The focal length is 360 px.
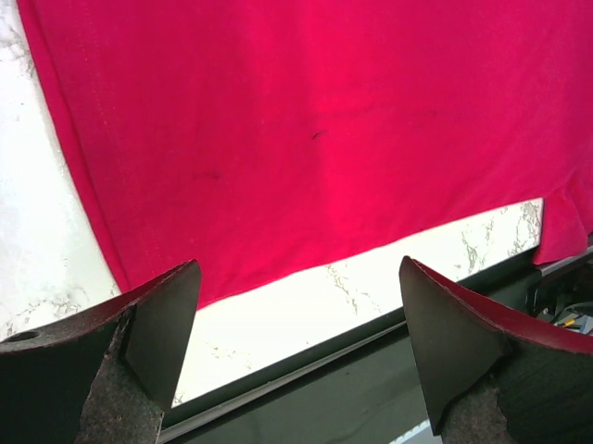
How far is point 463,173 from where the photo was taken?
1.105 feet

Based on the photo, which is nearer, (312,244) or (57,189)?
(57,189)

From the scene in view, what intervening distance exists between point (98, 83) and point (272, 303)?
18.1 cm

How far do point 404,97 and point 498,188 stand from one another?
0.158 metres

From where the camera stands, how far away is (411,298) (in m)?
0.132

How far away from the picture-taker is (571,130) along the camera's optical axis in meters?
0.403

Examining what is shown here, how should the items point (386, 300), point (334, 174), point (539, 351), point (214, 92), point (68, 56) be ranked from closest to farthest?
point (539, 351) → point (68, 56) → point (214, 92) → point (334, 174) → point (386, 300)

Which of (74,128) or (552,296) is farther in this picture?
(552,296)

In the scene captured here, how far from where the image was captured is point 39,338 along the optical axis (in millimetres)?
73

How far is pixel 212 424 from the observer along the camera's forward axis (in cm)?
27.3

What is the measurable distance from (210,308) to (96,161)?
119 mm

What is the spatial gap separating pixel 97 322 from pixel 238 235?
0.538ft

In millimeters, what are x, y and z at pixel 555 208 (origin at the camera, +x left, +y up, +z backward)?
(-297, 18, -421)

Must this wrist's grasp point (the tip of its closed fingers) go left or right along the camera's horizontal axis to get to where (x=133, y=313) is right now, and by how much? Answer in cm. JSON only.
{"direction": "left", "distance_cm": 4.1}

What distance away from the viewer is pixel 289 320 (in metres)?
0.285

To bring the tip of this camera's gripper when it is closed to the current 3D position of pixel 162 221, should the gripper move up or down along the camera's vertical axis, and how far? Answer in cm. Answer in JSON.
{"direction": "up", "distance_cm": 2.0}

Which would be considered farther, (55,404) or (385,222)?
(385,222)

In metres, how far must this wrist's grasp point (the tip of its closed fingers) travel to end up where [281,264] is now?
0.121

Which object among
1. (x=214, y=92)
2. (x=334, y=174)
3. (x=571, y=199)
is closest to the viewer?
(x=214, y=92)

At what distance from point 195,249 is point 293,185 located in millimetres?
80

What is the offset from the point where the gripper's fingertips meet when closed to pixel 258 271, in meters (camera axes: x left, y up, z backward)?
(0.030, -0.016, -0.111)

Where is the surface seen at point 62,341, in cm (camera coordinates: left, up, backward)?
(4.6, -2.3, -7.0)

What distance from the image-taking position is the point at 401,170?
301 mm

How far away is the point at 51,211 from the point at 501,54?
0.371m

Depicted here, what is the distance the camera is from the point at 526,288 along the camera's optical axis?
435 mm

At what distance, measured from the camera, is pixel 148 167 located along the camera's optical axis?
21.1 cm

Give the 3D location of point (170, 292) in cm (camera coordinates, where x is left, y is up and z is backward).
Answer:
(4.2, -2.2, -11.5)
